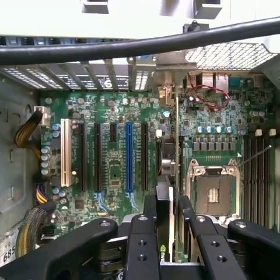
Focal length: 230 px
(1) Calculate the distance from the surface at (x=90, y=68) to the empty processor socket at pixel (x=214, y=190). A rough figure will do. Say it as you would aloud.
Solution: Two hundred twenty-two millimetres.
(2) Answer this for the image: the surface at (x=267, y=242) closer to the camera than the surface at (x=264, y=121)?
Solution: Yes.
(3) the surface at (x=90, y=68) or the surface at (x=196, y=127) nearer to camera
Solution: The surface at (x=90, y=68).
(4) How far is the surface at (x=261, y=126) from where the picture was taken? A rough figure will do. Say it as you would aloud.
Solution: Three hundred fifteen millimetres.
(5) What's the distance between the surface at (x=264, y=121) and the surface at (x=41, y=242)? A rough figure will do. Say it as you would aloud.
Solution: Three hundred forty millimetres.
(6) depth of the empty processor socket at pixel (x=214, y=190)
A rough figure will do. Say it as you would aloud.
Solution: Three hundred eleven millimetres.
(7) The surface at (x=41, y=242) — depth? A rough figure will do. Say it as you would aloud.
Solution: Two hundred ninety-three millimetres.
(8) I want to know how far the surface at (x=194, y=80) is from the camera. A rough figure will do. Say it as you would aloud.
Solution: Two hundred ninety-seven millimetres.
